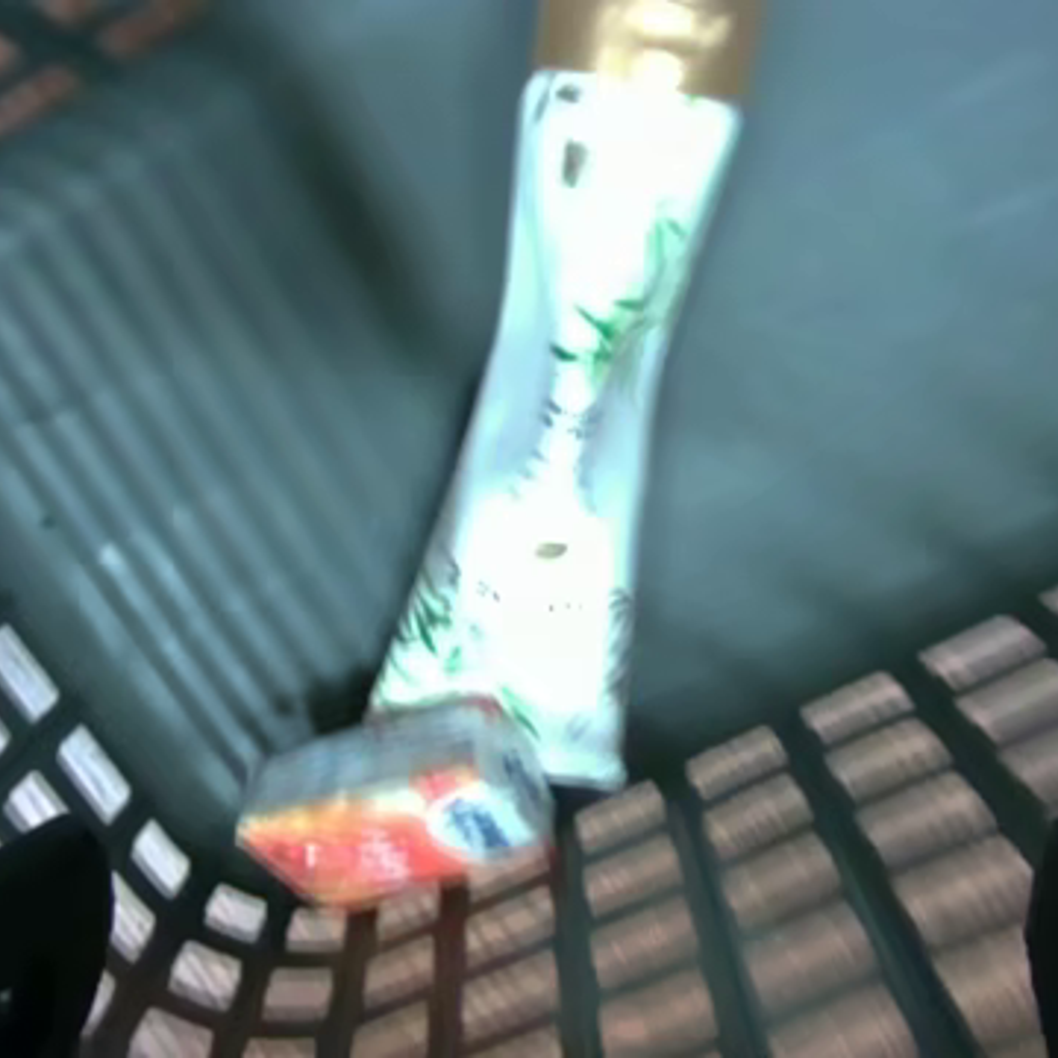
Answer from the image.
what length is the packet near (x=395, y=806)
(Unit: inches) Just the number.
3
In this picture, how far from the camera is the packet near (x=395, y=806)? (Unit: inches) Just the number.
10
